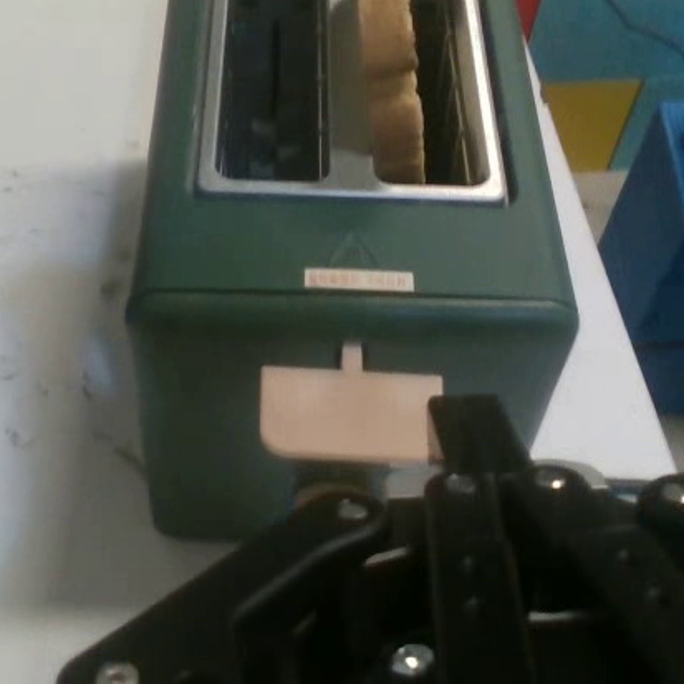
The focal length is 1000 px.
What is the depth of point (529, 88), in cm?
33.2
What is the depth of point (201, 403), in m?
0.305
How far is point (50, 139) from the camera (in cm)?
52.5
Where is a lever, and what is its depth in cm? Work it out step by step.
Pixel: (351, 413)
Endpoints: (347, 463), (353, 345)
Span in pixels = sqrt((353 - 347)^2 + (463 - 345)^2) = 118 px
True span: about 3.4 cm
Distance = focal length * true span / span in pixels = 1000 * 3.4 / 118 = 28.8 cm
